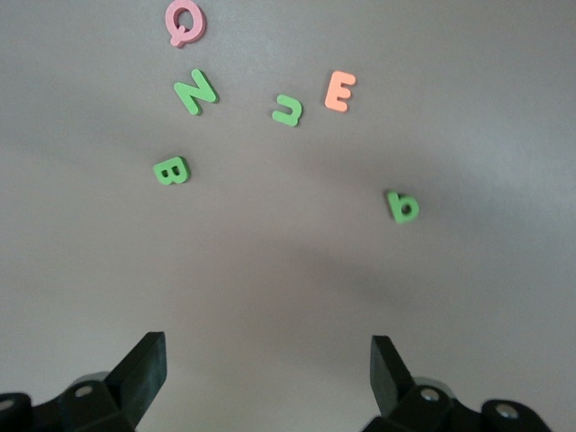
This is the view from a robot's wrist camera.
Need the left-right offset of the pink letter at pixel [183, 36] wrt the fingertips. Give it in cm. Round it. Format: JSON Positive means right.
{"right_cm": -9}
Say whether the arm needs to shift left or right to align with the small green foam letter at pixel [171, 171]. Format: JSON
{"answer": "left"}
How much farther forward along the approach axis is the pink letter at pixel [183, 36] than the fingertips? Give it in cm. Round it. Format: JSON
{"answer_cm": 16}
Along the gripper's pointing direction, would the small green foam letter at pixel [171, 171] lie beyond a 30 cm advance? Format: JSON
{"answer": false}
